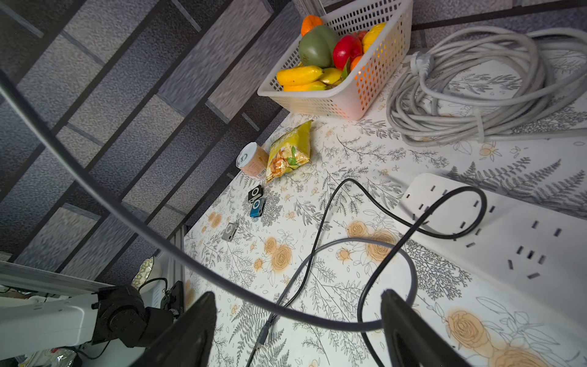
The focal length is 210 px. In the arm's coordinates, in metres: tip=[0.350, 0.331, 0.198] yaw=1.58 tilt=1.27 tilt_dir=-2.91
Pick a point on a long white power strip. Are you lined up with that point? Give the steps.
Long white power strip: at (524, 249)
Where the gripper would land if lowered straight down: (402, 347)
Offset right in the image: about 0.125 m
Offset up in the image: about 0.054 m
Image right, in the arm's axes = (cos(yaw), sin(yaw)) = (cos(1.58), sin(1.58)) = (-0.009, 1.000)
Image up, in the arm's axes = (-sin(yaw), cos(yaw)) = (-1.000, -0.009)
Move = offset right * image right + offset up * image up = 0.125 * (-0.009, 1.000) + 0.054 * (-1.000, -0.009) = (-0.055, 0.125) m
Goal = tip + move = (0.350, 0.331) + (-0.055, 0.125) = (0.295, 0.456) m
Length of the move = sqrt((-0.055)^2 + 0.125^2) = 0.137 m
Lined up (within 0.02 m)? 0.137 >= 0.02, so no
